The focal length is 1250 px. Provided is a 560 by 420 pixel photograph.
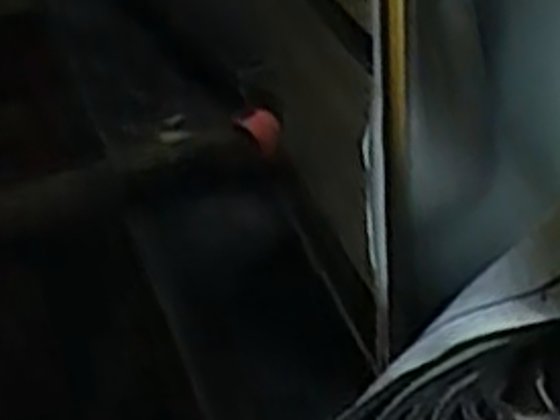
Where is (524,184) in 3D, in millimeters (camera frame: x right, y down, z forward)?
(107, -11, 540)

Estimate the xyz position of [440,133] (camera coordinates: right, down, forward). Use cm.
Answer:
(6.7, -3.2, 51.7)

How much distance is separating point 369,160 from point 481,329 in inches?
3.31

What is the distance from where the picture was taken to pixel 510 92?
0.52 m

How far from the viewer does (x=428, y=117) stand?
0.51 meters

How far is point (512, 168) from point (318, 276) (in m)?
0.16

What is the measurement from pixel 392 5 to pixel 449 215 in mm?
116

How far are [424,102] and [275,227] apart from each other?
0.641 feet

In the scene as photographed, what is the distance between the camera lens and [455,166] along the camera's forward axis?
52.9 centimetres

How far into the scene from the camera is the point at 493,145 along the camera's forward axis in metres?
0.53

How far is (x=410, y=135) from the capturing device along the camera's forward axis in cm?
51.1

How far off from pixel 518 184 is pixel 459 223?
0.102 feet

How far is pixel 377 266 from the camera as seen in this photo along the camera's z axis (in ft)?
1.73

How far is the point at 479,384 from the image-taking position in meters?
0.45

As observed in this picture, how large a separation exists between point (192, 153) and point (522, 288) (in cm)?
30.2

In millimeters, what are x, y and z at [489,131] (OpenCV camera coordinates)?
(89, -33, 524)

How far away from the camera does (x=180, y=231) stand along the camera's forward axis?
712mm

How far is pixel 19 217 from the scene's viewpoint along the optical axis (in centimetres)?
78.8
